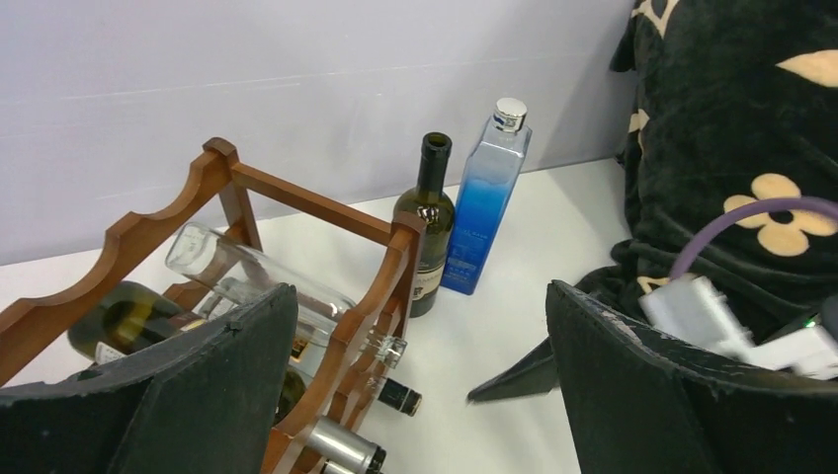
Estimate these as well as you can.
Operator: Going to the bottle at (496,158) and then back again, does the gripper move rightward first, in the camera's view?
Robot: yes
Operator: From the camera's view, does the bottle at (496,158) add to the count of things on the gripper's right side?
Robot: yes
